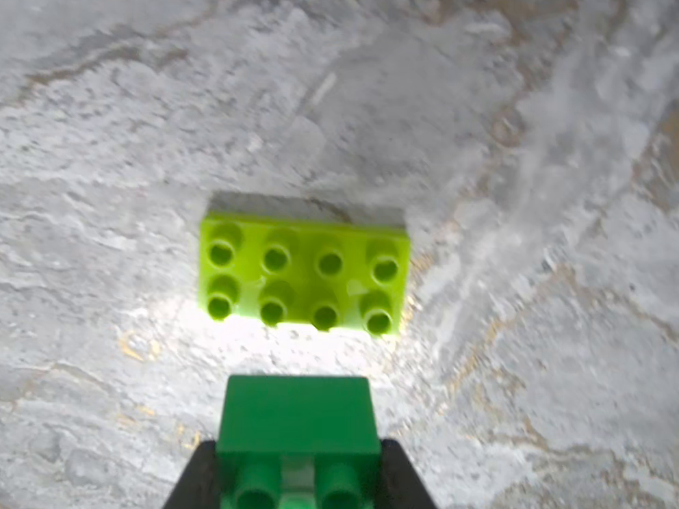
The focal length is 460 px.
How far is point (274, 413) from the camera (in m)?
0.091
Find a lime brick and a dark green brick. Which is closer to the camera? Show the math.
Lime brick: pixel (305, 271), depth ~ 13.8 cm
Dark green brick: pixel (298, 417), depth ~ 9.0 cm
Compare the depths: 9.0 < 13.8
Closer to the camera: dark green brick
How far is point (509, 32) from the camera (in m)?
0.129
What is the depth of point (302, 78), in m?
0.134
